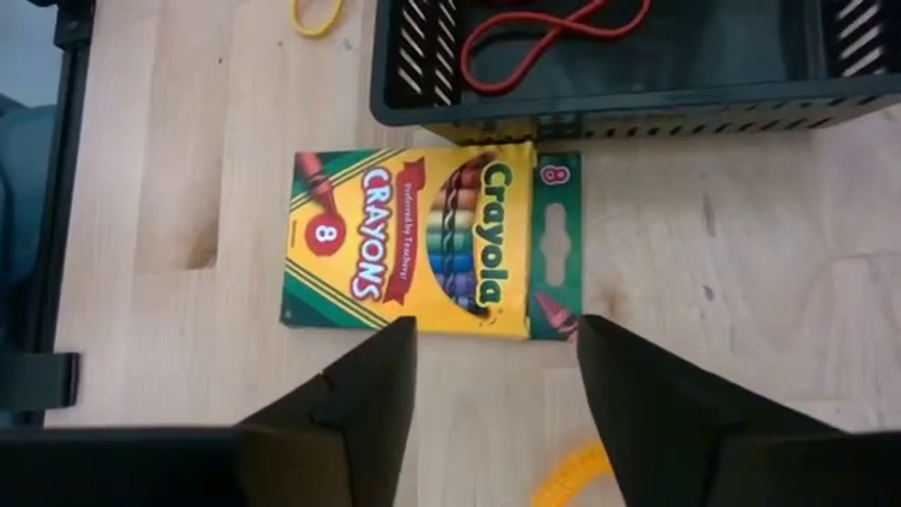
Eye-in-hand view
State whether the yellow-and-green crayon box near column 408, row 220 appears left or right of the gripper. Left, judging by the image.
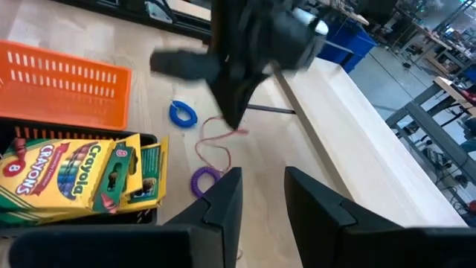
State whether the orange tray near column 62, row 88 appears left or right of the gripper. Left, judging by the image.
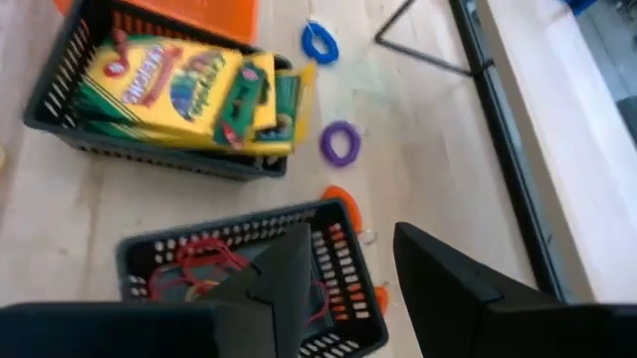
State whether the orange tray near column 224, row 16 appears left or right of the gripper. Left, judging by the image.
